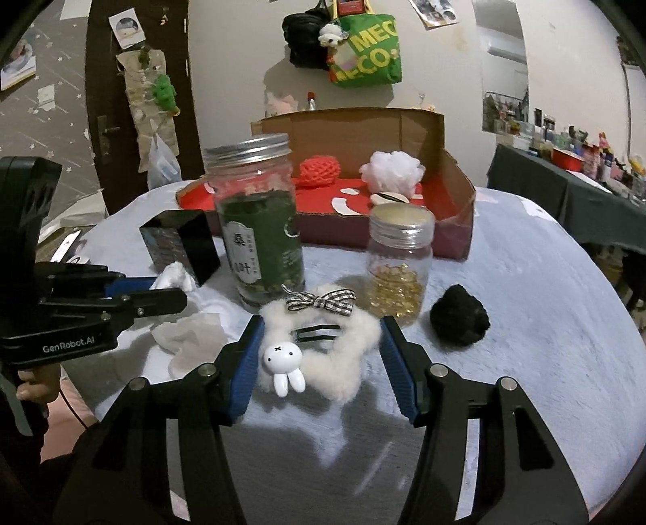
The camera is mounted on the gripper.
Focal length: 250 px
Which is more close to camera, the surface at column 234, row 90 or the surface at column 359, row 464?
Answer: The surface at column 359, row 464 is the nearer one.
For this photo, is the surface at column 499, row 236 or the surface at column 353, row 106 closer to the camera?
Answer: The surface at column 499, row 236 is closest.
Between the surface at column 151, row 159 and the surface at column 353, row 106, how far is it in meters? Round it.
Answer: Close to 1.11 m.
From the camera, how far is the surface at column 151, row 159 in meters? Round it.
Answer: 1.03 m or so.
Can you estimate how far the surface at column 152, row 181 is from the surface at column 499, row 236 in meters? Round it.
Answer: It's about 1.47 m.
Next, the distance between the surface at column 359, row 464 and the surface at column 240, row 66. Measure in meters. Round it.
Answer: That's roughly 1.69 m.
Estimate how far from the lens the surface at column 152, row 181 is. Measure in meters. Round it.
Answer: Maybe 1.09 m.
